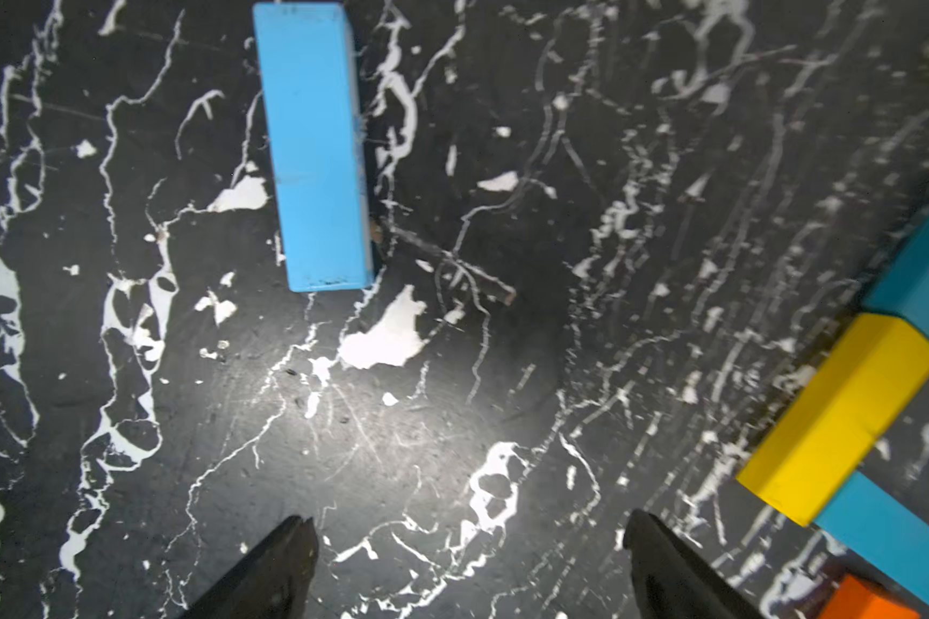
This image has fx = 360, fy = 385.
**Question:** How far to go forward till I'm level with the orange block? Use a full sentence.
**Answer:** Projected onto the approach axis, the distance from the fingertips to the orange block comes to 40 millimeters.

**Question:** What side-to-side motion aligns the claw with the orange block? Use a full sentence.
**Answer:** Lining my fingers up with the orange block takes a sideways move of 195 millimeters to the right.

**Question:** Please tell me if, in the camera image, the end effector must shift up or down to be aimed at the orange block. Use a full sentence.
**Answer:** In the camera picture, the vertical way to aim at the orange block is down.

